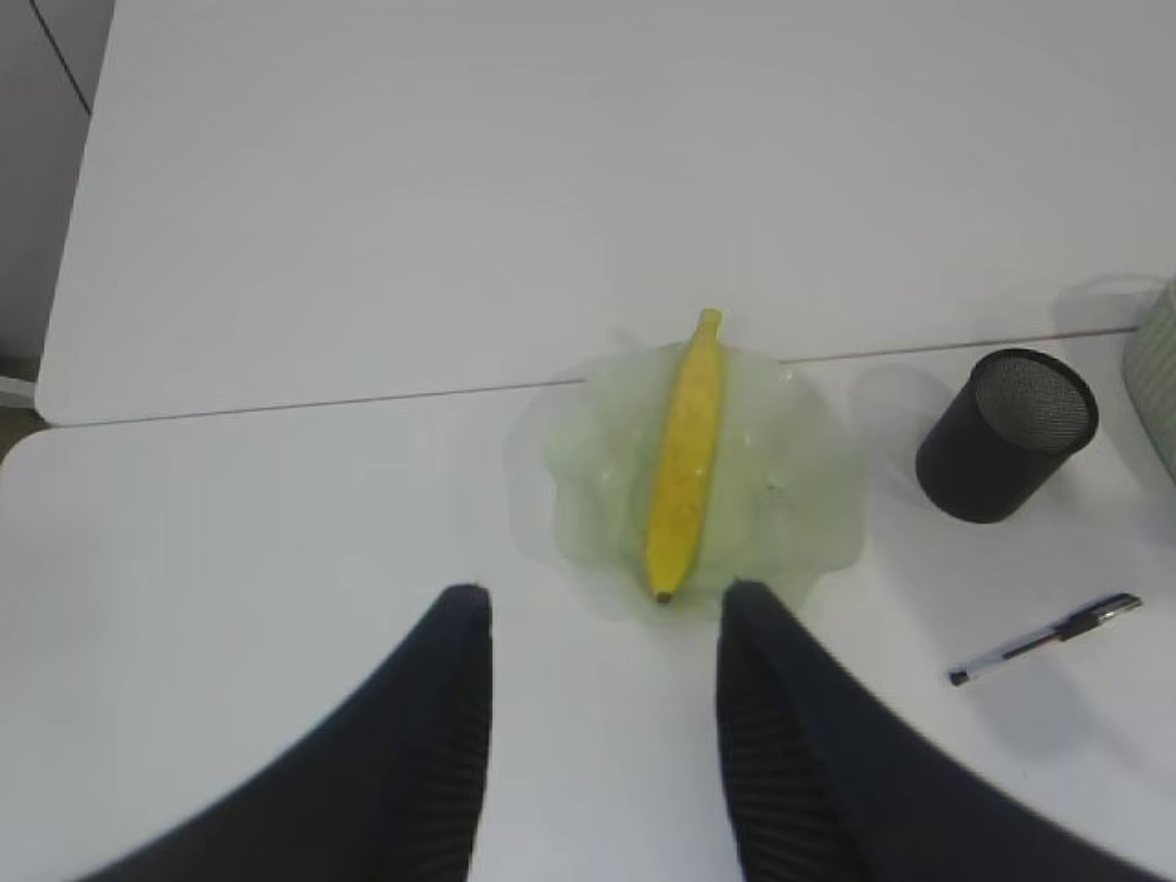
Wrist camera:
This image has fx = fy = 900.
The overall length of the pen holder at (x=1022, y=414) works out to 12.5 cm.
At full length, the banana measures close to 19.7 cm.
In reality, the banana is 3.6 cm wide.
